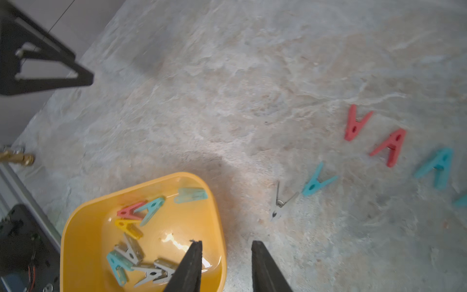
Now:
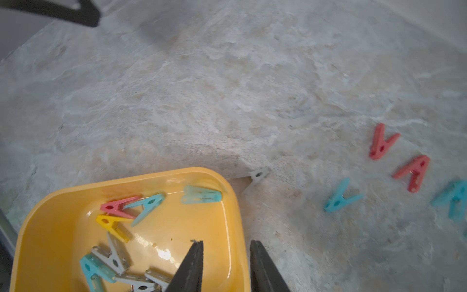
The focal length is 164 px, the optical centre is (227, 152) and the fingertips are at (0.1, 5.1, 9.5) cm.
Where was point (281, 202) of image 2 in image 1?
[262, 192]
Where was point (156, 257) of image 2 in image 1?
[161, 249]
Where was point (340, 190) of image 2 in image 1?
[315, 175]
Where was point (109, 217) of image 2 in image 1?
[123, 220]
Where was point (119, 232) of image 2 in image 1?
[132, 232]
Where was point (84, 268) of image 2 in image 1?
[110, 262]
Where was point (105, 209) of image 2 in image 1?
[120, 215]
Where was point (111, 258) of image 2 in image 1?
[128, 252]
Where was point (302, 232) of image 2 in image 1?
[283, 216]
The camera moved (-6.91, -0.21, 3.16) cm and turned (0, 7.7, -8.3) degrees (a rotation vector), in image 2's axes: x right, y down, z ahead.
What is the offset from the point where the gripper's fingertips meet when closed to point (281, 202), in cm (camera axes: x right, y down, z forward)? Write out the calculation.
Match in image 1: (262, 192)
Lens distortion: small
Corrected for the turn = (262, 192) rotated by (0, -7.7, 8.3) degrees = (234, 194)
Shift in x = 234 - 281 = -47 px
Pixels from centre = 234 - 227 = 7 px
Depth = (focal length · move right - pixels from centre · move ahead) / shift = (164 · (-6.91) - 7 · 3.16) / (-47) = (-1133.24 - 22.12) / (-47) = -1155.36 / (-47) = 24.6 cm
Right of the camera ≈ 8.1 cm
Down from the camera ≈ 6.8 cm
From the fingertips = (right, down, depth) - fingertips = (8.1, 6.8, 24.6) - (0.1, 5.1, 9.5) = (8.0, 1.7, 15.1) cm
Between the fingers? no
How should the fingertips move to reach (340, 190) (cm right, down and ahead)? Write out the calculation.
Match in image 1: (315, 175)
Lens distortion: small
Corrected for the turn = (315, 175) rotated by (0, -7.7, 8.3) degrees = (285, 184)
Shift in x = 285 - 340 = -55 px
Pixels from centre = 285 - 227 = 58 px
Depth = (focal length · move right - pixels from centre · move ahead) / shift = (164 · (-6.91) - 58 · 3.16) / (-55) = (-1133.24 - 183.28) / (-55) = -1316.52 / (-55) = 23.9 cm
Right of the camera ≈ 16.7 cm
Down from the camera ≈ 5.1 cm
From the fingertips = (right, down, depth) - fingertips = (16.7, 5.1, 23.9) - (0.1, 5.1, 9.5) = (16.6, 0.0, 14.4) cm
Between the fingers? no
